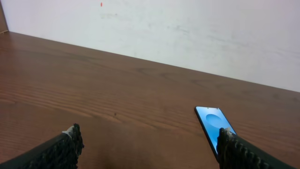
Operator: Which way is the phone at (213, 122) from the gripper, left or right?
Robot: Going by the photo, right.
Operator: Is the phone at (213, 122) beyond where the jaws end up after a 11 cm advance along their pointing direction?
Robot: Yes
